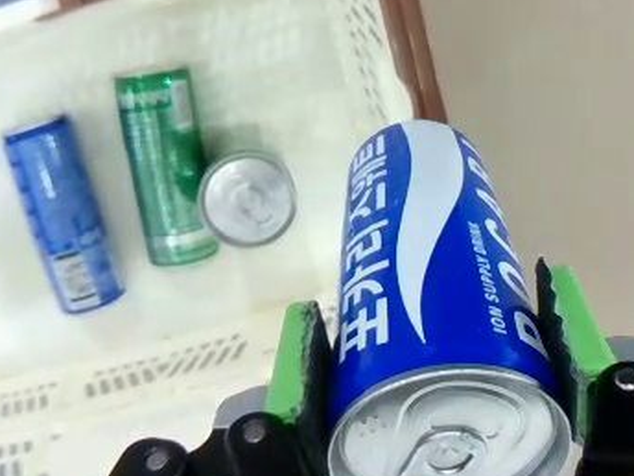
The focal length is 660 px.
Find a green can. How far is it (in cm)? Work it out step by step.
Position in the image: (163, 163)
Edge pixels: (150, 73), (183, 264)
Size in the image = sqrt((183 - 150)**2 + (264 - 73)**2) = 194 px
Physical size ~ 12.6 cm
Distance from the camera = focal length * physical size / size in the image = 660 * 12.6 / 194 = 42.9 cm
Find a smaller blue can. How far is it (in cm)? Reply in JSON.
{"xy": [63, 211], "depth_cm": 39.5}
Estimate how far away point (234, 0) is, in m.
0.44
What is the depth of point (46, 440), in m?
0.35
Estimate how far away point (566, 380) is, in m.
0.12
